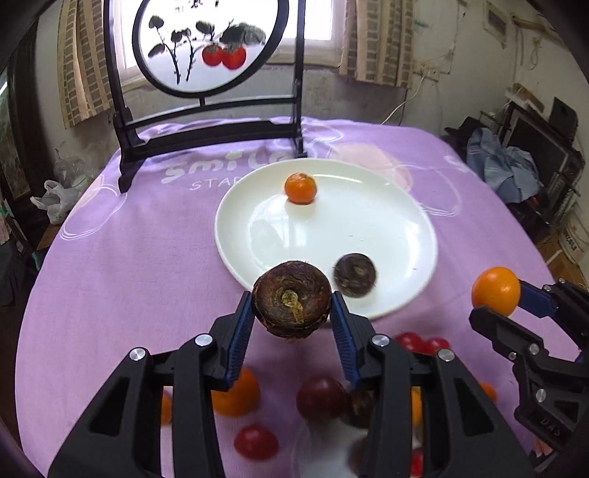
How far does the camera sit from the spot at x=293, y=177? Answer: 11.3 inches
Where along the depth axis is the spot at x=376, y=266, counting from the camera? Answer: 9.2 inches
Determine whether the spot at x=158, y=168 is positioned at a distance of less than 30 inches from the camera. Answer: Yes
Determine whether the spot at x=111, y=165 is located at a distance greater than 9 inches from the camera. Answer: Yes
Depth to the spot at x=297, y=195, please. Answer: 11.2 inches
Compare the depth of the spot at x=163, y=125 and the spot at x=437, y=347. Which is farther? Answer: The spot at x=163, y=125
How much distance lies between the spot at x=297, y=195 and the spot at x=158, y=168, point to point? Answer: 11.6 inches
